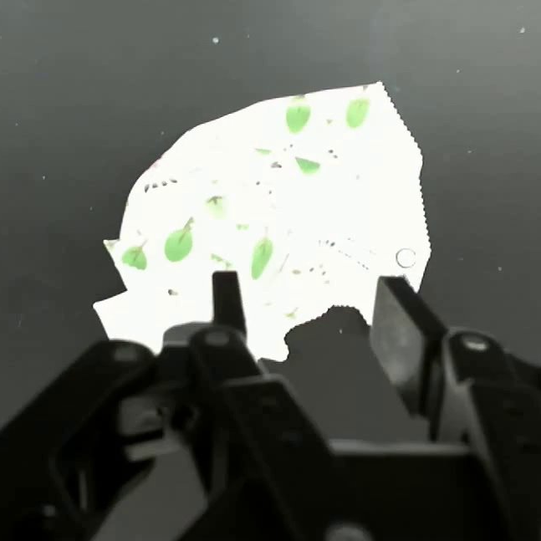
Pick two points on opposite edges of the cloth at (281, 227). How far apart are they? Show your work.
Actual span ≈ 16.0 cm
Edge pixels: (126, 287), (419, 174)
Span in the image = sqrt((419 - 126)^2 + (287 - 174)^2) = 314 px
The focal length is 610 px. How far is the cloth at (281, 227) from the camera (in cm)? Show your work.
Depth = focal length * actual span / span in the image = 610 * 16.0 / 314 = 31.1 cm
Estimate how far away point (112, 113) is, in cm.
30.9
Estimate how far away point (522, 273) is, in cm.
31.2
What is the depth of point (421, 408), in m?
0.139
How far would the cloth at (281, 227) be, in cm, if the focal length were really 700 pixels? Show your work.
Depth = focal length * actual span / span in the image = 700 * 16.0 / 314 = 35.7 cm
